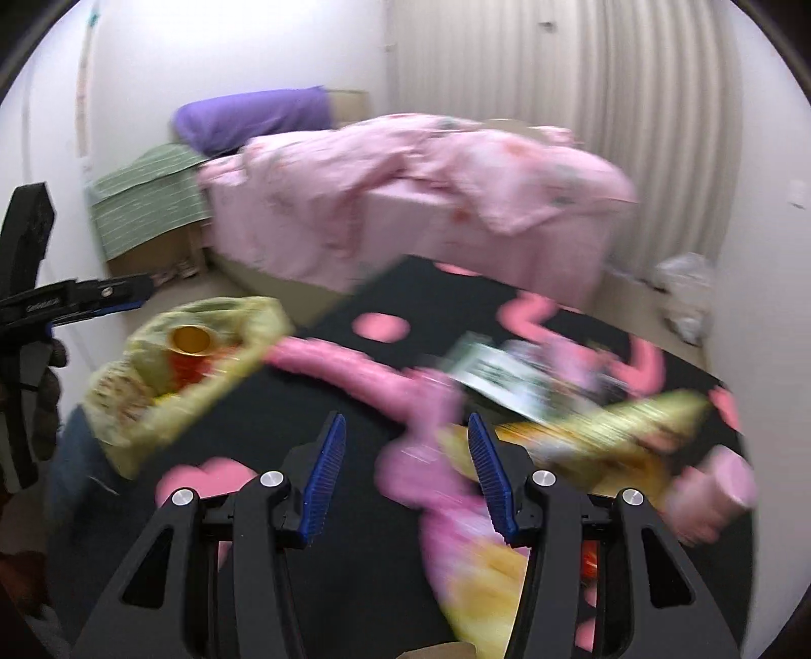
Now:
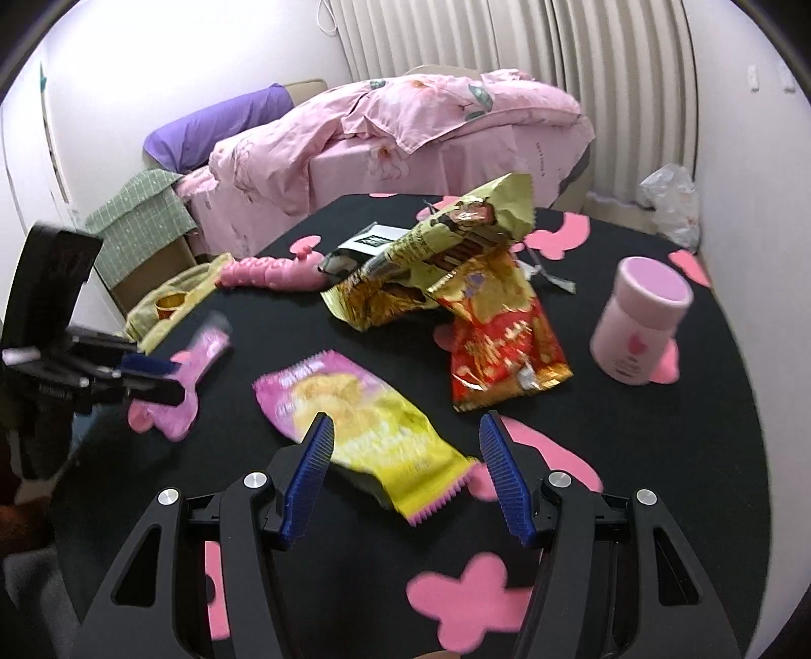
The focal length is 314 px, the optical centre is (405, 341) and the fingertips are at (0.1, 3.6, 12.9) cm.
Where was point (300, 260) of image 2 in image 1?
[395, 372]
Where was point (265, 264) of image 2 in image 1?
[351, 363]
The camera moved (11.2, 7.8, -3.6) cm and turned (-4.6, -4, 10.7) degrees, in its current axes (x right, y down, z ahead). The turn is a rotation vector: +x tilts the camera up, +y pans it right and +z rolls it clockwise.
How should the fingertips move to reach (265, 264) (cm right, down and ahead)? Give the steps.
In image 1: (351, 363)
Lens distortion: too large to triangulate
Estimated depth ≈ 27.2 cm
Right of the camera ≈ -13.4 cm
Down from the camera ≈ -7.3 cm
From the fingertips = (right, down, depth) - fingertips = (-13.4, -7.3, 27.2) - (0.1, 3.6, 12.9) = (-13.5, -10.9, 14.3) cm
Is that point where the fingertips would close? no
